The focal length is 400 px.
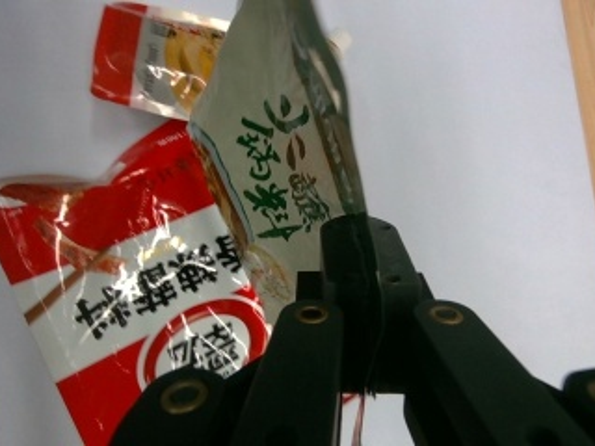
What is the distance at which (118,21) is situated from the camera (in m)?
0.245

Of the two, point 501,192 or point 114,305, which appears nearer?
point 114,305

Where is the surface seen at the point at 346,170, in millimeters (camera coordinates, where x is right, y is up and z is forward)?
(13, 14, 102)

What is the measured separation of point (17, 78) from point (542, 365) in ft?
1.461

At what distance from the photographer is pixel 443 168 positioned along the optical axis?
33.0 centimetres

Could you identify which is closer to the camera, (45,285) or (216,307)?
(45,285)

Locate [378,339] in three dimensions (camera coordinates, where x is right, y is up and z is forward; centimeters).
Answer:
(1.6, -2.3, 7.8)

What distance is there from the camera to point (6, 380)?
0.233 m

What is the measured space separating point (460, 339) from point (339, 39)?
29.8 cm

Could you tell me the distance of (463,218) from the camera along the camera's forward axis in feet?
1.085

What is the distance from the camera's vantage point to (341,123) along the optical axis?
3.83 inches

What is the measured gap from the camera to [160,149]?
0.249 m

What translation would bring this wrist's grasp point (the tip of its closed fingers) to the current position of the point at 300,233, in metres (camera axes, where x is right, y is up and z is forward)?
(-0.014, 0.005, 0.029)

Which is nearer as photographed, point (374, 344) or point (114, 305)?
point (374, 344)

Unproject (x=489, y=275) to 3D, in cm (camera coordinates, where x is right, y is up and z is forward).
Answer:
(16.4, -4.5, 33.3)

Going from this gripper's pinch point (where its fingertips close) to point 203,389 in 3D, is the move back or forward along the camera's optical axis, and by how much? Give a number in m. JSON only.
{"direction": "back", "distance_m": 0.054}

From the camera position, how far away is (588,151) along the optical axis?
0.402 meters

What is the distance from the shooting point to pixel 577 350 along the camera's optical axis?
352 mm

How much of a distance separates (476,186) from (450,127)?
5.6 centimetres

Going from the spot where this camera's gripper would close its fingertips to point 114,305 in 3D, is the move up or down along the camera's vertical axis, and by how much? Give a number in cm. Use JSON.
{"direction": "down", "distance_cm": 4.0}

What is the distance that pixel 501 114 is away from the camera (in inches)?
13.89

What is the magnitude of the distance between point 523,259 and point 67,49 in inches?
14.97

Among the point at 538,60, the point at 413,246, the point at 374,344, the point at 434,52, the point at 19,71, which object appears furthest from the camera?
the point at 538,60

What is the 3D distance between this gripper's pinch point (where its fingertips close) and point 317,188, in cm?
2.2

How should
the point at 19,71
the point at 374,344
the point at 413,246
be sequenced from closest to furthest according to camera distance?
the point at 374,344, the point at 19,71, the point at 413,246

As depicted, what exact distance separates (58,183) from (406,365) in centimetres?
22.8
